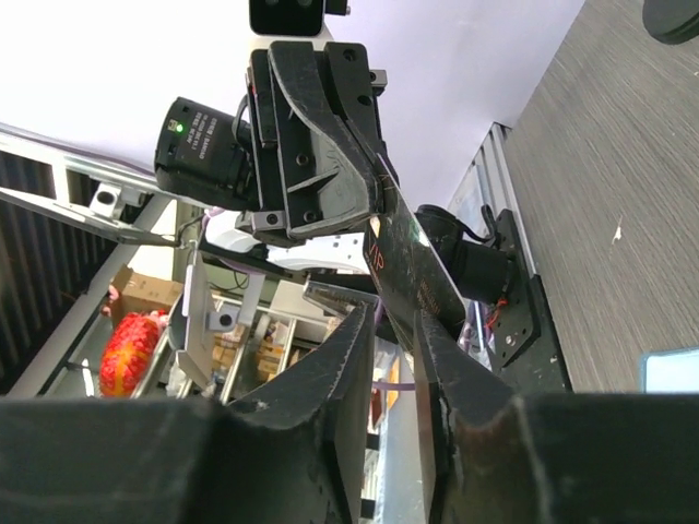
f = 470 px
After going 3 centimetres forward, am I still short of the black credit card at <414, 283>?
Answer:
no
